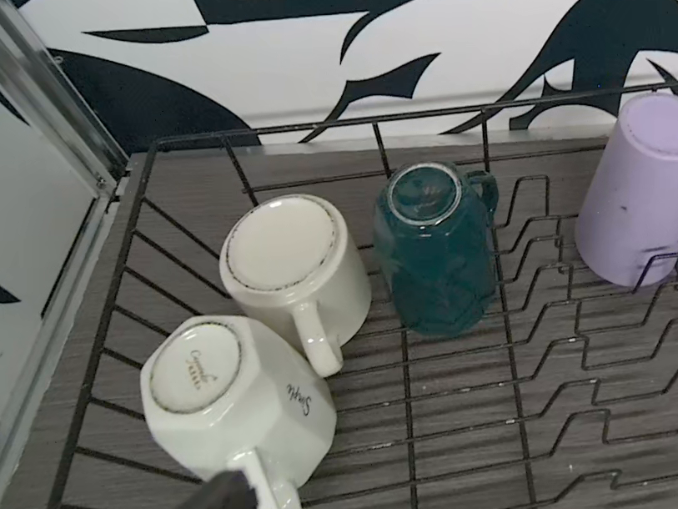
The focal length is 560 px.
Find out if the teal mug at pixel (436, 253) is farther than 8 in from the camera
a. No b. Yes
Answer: b.
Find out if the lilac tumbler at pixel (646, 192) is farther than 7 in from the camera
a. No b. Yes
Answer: b.
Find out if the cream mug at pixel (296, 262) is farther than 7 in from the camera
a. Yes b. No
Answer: a.
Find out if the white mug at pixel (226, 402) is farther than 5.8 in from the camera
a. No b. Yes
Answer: b.
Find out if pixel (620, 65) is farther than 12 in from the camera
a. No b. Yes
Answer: b.
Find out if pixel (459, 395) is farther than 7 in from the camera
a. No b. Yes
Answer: b.
